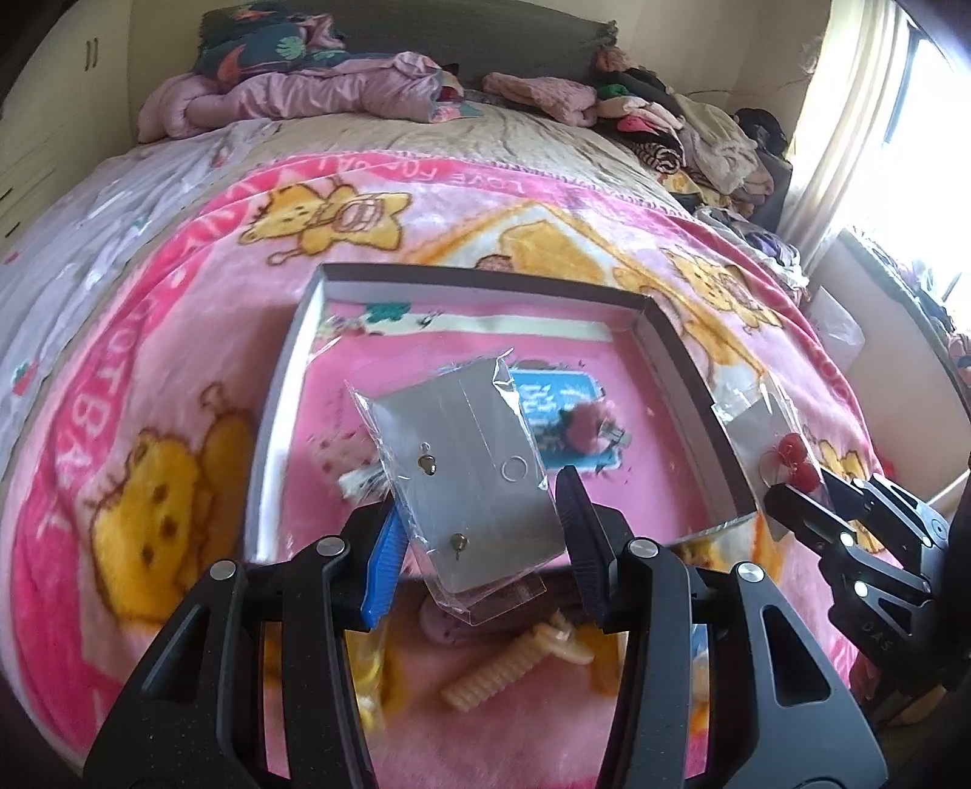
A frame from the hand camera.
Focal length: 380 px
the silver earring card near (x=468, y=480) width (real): 3.9 cm
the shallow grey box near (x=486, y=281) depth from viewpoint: 30.4 cm
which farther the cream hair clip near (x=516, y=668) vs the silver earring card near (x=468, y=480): the cream hair clip
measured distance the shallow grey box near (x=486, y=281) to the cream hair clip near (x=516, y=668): 27.6 cm
